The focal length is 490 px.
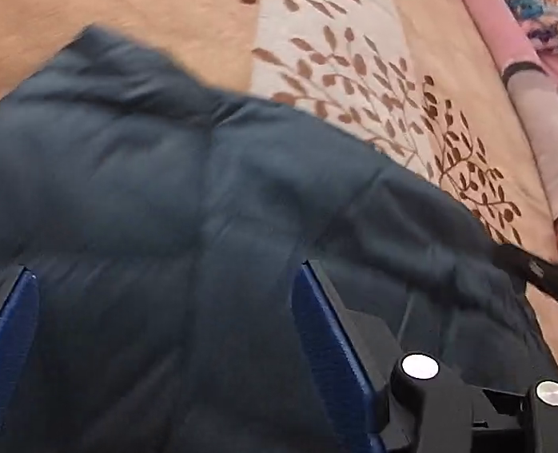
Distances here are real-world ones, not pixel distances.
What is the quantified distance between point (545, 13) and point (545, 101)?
364 mm

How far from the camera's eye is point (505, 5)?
1.010 meters

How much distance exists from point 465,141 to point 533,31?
61.3 centimetres

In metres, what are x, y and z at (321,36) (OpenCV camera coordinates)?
(0.055, -0.214, 0.531)

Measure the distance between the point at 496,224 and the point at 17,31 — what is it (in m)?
0.575

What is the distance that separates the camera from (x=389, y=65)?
604 mm

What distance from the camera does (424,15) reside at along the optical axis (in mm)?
808

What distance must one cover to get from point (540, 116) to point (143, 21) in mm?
762

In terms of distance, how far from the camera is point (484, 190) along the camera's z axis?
2.019 feet

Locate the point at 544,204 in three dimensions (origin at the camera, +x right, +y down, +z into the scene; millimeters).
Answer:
(459, -20, 749)

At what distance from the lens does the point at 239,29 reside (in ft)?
1.461

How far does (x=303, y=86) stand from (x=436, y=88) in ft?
0.976

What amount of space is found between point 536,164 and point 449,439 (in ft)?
2.860

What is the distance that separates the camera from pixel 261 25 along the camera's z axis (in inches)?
18.50

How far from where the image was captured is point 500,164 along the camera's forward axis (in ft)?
2.270

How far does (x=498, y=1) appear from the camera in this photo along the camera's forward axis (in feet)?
3.329

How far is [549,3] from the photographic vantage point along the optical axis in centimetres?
101.3

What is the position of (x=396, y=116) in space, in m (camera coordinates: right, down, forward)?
(0.141, -0.123, 0.549)
